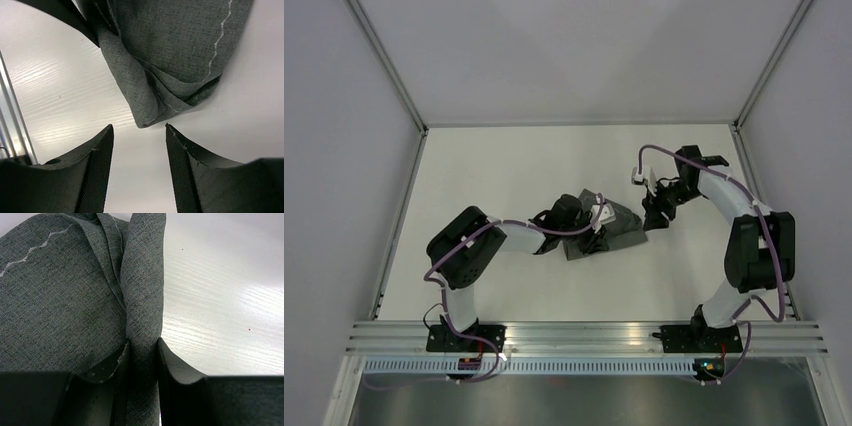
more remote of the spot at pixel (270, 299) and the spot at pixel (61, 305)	The spot at pixel (270, 299).
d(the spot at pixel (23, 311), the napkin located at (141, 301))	4.0 inches.
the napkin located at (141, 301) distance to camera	5.3 inches.
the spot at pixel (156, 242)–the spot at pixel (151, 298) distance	1.9 inches.
